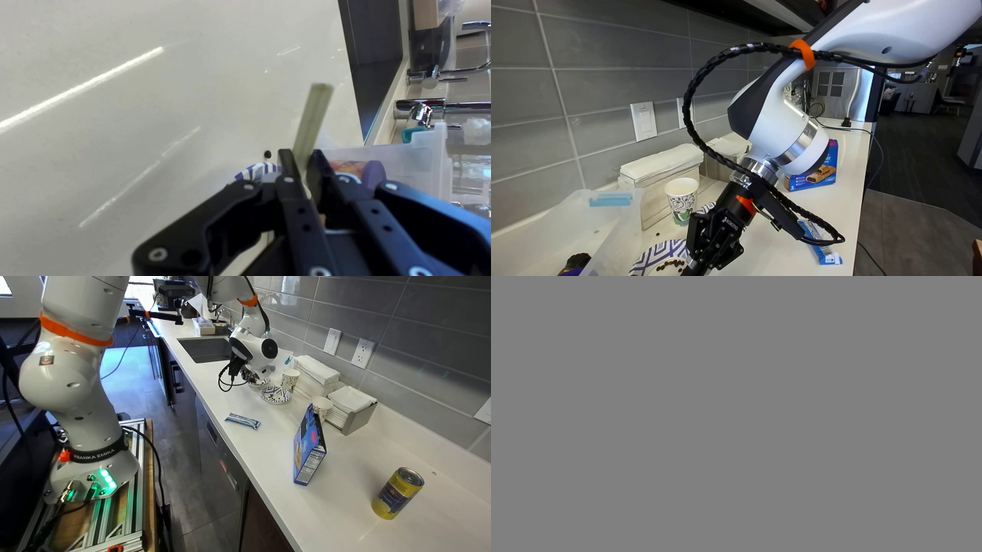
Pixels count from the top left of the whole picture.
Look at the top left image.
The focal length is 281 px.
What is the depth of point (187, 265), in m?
0.086
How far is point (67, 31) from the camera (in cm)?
14.1
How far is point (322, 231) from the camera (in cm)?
8.7
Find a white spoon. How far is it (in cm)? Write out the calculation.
Position in the image: (313, 119)
Edges: (298, 125), (319, 132)
Span in pixels = sqrt((319 - 298)**2 + (132 - 125)**2) = 22 px
True span ~ 1.2 cm
Distance = focal length * true span / span in pixels = 281 * 1.2 / 22 = 15.3 cm
